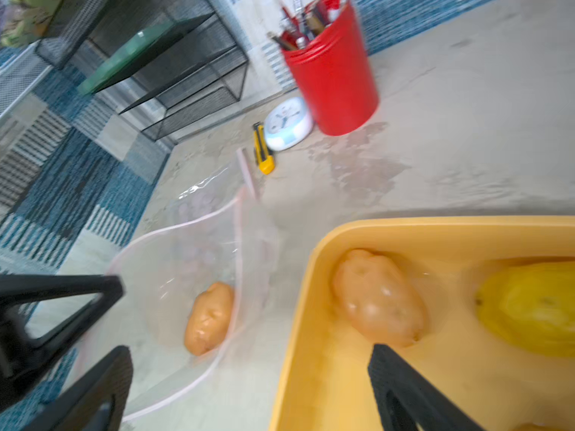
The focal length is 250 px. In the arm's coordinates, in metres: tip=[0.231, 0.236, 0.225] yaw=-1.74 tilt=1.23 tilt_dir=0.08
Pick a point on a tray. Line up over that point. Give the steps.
Tray: at (510, 386)
Going straight down, the gripper lands at: (384, 413)
Error right in the image: about 0.096 m
Error up in the image: about 0.012 m
Image right, in the arm's axes = (cos(yaw), sin(yaw)) = (cos(-1.74), sin(-1.74)) = (-0.168, -0.986)
Image up, in the arm's axes = (-sin(yaw), cos(yaw)) = (0.986, -0.168)
Move = error right * image right + error up * image up = 0.096 * (-0.168, -0.986) + 0.012 * (0.986, -0.168) = (-0.004, -0.097) m
Goal = tip + move = (0.231, 0.236) + (-0.004, -0.097) = (0.227, 0.139) m
Length of the move = sqrt((-0.004)^2 + (-0.097)^2) = 0.097 m
Already lined up (within 0.02 m)? 0.097 >= 0.02, so no
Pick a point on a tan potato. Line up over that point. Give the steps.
Tan potato: at (210, 317)
Going straight down, the gripper lands at: (384, 413)
Error right in the image: about -0.169 m
Error up in the image: about 0.096 m
Image right, in the arm's axes = (cos(yaw), sin(yaw)) = (cos(-1.74), sin(-1.74)) = (-0.168, -0.986)
Image up, in the arm's axes = (-sin(yaw), cos(yaw)) = (0.986, -0.168)
Move = error right * image right + error up * image up = -0.169 * (-0.168, -0.986) + 0.096 * (0.986, -0.168) = (0.123, 0.151) m
Goal = tip + move = (0.231, 0.236) + (0.123, 0.151) = (0.354, 0.387) m
Length of the move = sqrt(0.123^2 + 0.151^2) = 0.195 m
Already lined up (within 0.02 m)? 0.195 >= 0.02, so no
